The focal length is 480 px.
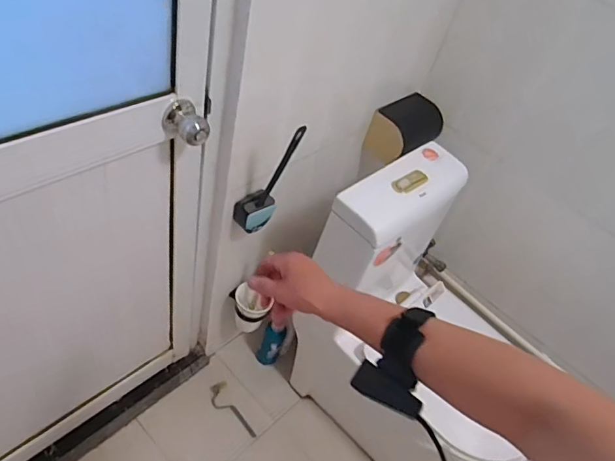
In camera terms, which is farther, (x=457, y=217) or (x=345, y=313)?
(x=457, y=217)

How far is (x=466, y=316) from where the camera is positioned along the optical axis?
1.29 meters

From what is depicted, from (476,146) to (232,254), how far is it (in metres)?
0.78

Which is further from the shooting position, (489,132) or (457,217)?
(457,217)

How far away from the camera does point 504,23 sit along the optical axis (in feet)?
3.87

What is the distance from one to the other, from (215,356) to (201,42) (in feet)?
3.31

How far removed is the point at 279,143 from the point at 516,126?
68.6 centimetres

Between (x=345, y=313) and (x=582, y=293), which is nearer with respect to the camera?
(x=345, y=313)

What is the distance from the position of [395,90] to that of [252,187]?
0.52 m

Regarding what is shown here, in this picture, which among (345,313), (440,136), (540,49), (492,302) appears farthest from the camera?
(492,302)

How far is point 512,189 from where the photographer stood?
141.6cm

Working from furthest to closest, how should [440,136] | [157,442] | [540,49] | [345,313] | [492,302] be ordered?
[492,302], [440,136], [157,442], [540,49], [345,313]

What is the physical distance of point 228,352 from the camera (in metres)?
1.53

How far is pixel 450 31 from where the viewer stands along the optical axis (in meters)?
1.29

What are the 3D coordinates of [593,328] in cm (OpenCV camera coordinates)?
(83.4, 28.7, 141.6)

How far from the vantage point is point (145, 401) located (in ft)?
4.46

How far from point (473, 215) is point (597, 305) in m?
0.43

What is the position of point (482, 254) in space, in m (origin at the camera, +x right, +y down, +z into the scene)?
(0.568, 0.077, 1.570)

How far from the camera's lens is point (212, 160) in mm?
968

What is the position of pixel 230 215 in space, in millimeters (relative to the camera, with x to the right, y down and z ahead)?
(-175, -33, 1105)

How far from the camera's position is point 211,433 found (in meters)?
1.37

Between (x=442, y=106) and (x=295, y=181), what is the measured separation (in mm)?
505

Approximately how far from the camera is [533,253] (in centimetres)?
146.5
